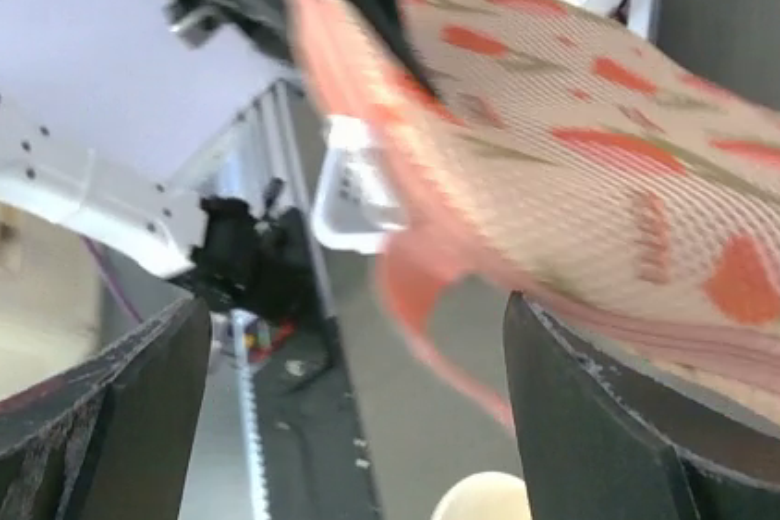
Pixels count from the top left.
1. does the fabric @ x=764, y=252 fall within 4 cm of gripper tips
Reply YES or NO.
NO
